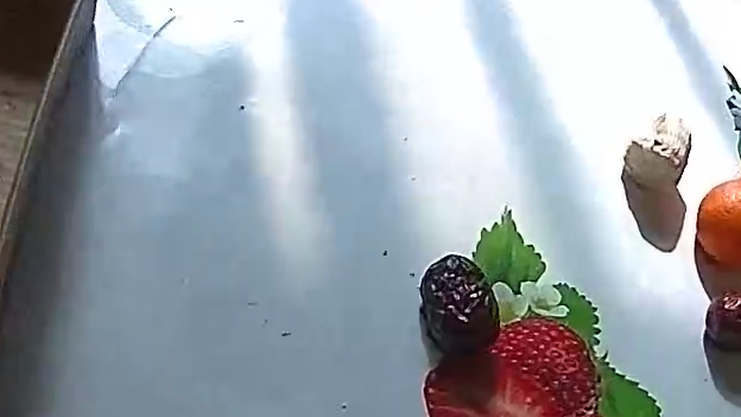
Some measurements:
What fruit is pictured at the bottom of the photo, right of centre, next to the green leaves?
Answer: A strawberry
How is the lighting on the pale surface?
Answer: Bright, with streaks of light and shadow
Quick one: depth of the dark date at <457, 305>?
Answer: 19.1 centimetres
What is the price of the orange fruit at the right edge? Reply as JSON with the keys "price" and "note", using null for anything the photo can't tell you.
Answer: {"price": null, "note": "The photo doesn't show what it cost."}
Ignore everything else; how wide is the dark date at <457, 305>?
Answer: 2.0 centimetres
